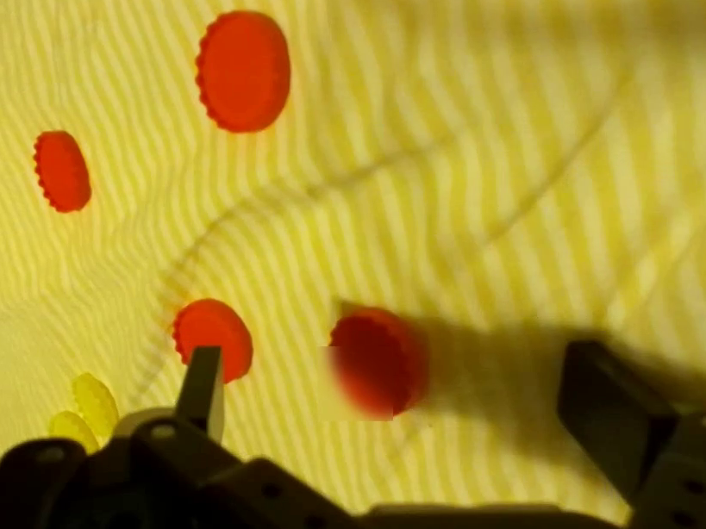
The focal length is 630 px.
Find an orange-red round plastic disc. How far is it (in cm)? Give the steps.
Location: (380, 362)
Edge pixels: (355, 308), (402, 412)
Size in the image = √((402 − 355)² + (412 − 308)²) = 114 px
Actual size ≈ 3.2 cm
Depth = focal length × actual size ÷ size in the image = 630 × 3.2 ÷ 114 = 17.7 cm
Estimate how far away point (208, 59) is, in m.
0.187
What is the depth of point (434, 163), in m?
0.153
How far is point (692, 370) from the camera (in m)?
0.128
